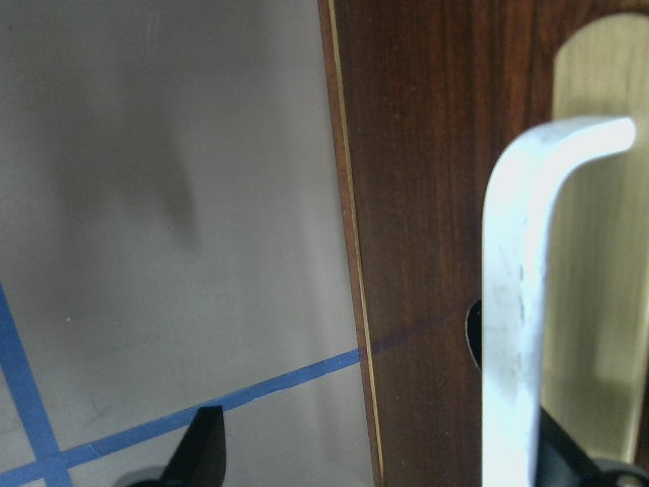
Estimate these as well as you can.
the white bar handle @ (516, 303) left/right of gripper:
Right
